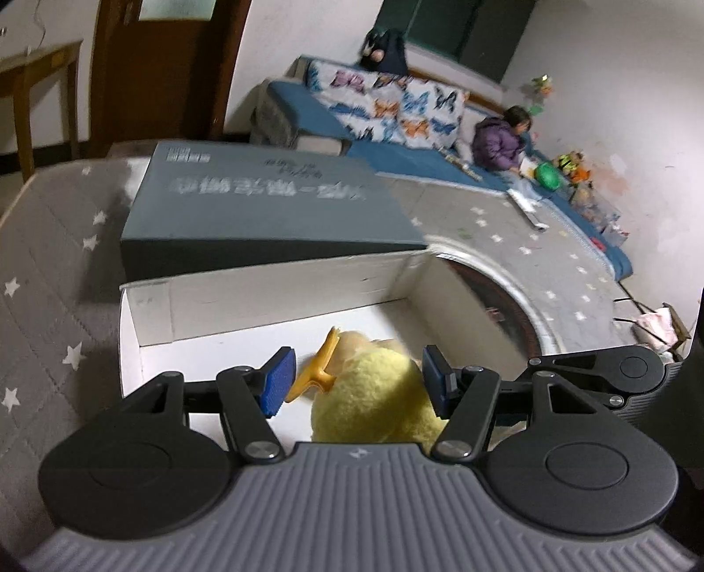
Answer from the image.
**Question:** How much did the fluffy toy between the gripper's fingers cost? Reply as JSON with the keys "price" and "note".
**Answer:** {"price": null, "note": "The photo can't show what the toy cost."}

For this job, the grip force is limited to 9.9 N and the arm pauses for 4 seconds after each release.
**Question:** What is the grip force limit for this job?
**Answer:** 9.9 N

**Question:** How far into the scene is the grey lid at (264, 207), counting from the camera?
**Answer:** around 0.27 m

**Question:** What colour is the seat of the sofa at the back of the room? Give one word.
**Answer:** Blue

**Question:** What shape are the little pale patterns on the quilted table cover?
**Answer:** They are shaped like stars.

**Question:** camera to pixel (511, 46) distance pls
**Answer:** around 2.52 m

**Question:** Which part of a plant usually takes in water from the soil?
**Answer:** The roots

